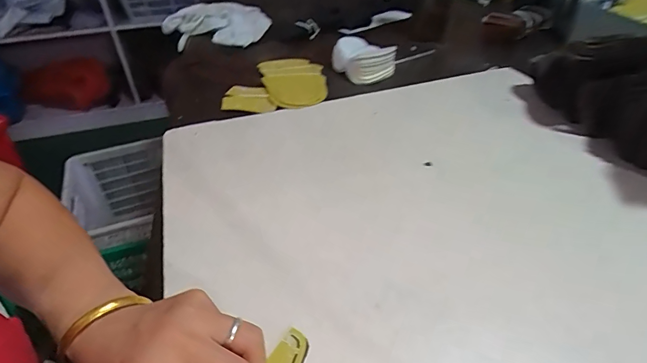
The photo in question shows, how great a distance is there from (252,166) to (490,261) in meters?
0.286

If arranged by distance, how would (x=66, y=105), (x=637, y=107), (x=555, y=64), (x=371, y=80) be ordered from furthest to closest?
(x=66, y=105), (x=371, y=80), (x=555, y=64), (x=637, y=107)

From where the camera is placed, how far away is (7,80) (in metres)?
2.003

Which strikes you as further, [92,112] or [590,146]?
[92,112]

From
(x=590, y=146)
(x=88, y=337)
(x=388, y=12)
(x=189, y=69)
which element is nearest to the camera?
(x=88, y=337)

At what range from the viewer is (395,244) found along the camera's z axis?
1.198 feet

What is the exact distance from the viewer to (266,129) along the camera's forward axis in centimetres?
53.3

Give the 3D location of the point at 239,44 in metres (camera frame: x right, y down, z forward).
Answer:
(-0.182, -0.299, 0.834)

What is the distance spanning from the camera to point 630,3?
28.05 inches

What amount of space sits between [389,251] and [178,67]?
0.591 metres

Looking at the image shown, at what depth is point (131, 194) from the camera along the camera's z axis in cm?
142.0

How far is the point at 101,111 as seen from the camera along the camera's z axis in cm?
210.7

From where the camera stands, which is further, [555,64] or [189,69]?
[189,69]

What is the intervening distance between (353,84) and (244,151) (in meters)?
0.255

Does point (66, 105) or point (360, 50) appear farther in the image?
point (66, 105)

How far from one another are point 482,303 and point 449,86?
43.9 cm

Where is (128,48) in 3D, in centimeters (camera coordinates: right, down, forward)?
(-98.4, -67.5, 193.5)

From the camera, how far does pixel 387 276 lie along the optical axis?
337mm

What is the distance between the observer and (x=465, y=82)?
0.668 meters

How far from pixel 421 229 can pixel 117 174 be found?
128.9cm

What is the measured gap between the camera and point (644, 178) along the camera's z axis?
43.9 cm

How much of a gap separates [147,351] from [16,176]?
242 millimetres

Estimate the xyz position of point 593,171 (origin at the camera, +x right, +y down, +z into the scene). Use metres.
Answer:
(0.312, -0.011, 0.444)
